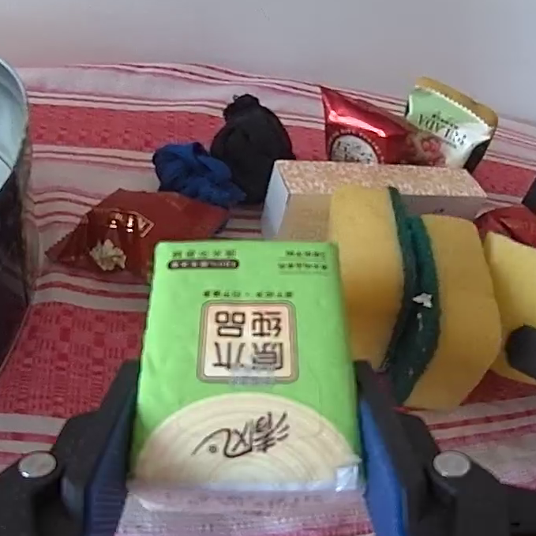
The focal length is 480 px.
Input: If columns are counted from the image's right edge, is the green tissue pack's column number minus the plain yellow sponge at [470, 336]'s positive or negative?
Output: positive
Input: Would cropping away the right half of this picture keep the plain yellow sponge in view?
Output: no
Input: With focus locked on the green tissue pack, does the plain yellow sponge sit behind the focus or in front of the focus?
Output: behind the focus
